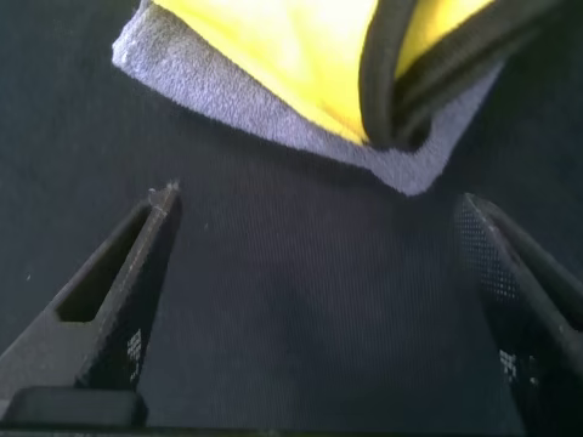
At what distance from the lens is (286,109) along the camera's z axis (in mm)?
167

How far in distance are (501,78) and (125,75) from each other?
7.92 inches

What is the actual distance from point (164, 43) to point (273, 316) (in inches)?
5.93

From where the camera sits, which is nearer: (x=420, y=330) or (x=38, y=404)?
(x=38, y=404)

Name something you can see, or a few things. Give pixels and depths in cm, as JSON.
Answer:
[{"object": "grey towel", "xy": [249, 103], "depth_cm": 17.0}, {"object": "yellow towel", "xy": [299, 49], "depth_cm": 12.3}]

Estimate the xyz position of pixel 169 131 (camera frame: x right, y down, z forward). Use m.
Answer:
(-0.069, -0.049, 0.221)

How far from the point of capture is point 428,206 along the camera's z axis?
8.33 inches

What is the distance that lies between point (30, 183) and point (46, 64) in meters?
0.070

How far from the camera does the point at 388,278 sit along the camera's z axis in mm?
217

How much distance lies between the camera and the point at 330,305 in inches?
8.75

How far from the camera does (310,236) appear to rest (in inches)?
8.63

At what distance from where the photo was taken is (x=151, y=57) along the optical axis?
167 millimetres

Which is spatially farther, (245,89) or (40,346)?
(245,89)

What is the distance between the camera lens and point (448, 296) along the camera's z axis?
0.705ft

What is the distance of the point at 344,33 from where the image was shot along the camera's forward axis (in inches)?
4.35

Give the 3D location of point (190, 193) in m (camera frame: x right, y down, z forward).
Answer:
(-0.058, -0.014, 0.224)

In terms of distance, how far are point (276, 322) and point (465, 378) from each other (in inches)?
4.33

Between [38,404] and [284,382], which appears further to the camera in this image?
[284,382]
